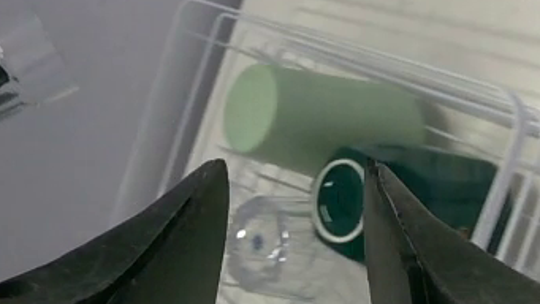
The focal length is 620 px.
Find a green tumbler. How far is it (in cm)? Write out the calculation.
Location: (334, 114)
Edges: (224, 108), (422, 143)
Apparent size = √((422 - 224)² + (143 - 108)²) = 201 px
Physical size ≈ 14.5 cm
Distance from the camera = focal length · physical size / apparent size = 620 · 14.5 / 201 = 44.7 cm
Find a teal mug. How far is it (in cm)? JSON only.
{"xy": [445, 176], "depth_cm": 36.1}
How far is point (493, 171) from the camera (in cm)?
40.0
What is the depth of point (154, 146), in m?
0.773
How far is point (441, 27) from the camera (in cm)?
49.9
